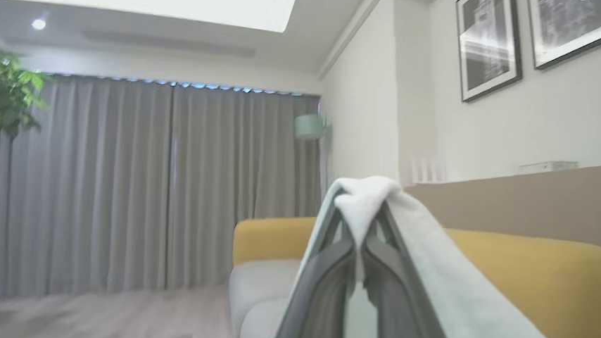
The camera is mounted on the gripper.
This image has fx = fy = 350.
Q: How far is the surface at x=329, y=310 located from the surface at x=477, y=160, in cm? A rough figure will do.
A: 191 cm
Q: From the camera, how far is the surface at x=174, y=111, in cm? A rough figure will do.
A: 377 cm
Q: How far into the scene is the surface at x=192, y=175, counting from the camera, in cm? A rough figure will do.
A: 374 cm
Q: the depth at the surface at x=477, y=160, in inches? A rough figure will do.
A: 68 in
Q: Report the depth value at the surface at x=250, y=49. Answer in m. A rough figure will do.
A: 3.64 m
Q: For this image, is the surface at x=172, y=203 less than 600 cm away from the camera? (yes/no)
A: Yes
